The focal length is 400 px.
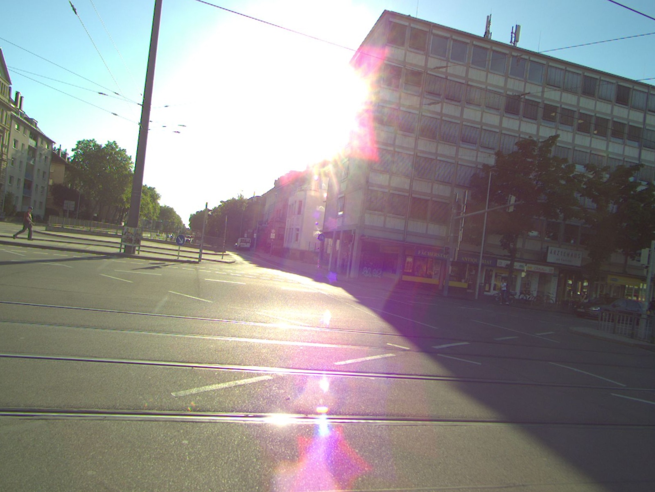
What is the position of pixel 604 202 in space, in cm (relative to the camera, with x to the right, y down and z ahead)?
(1853, -277, 2769)

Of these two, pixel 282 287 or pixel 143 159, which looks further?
pixel 143 159

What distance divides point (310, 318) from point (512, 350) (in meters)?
4.58

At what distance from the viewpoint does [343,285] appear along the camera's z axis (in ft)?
80.3

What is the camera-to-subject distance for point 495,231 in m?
29.1

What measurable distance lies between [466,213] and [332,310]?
71.3 feet

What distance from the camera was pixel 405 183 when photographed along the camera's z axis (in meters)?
31.5

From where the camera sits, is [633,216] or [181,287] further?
[633,216]

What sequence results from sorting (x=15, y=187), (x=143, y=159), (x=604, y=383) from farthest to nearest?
(x=15, y=187)
(x=143, y=159)
(x=604, y=383)

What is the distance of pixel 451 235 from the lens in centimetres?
2728

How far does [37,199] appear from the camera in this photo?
246 feet

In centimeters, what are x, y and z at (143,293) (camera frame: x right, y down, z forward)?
(-456, 114, 985)

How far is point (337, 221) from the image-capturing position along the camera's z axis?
37.2 metres

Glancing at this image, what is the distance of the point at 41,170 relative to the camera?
7517cm

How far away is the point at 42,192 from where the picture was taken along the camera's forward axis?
77.3 metres

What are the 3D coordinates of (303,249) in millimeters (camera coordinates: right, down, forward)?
(-3178, 453, 54385)

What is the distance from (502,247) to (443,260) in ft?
21.6

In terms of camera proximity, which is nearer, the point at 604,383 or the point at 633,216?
the point at 604,383

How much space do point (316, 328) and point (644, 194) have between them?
30.0 meters

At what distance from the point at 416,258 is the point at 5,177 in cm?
6398

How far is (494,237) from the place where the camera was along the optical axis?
33588mm

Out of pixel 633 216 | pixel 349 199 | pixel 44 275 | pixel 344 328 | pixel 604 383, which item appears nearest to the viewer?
pixel 604 383

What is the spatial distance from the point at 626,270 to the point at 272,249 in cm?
4531
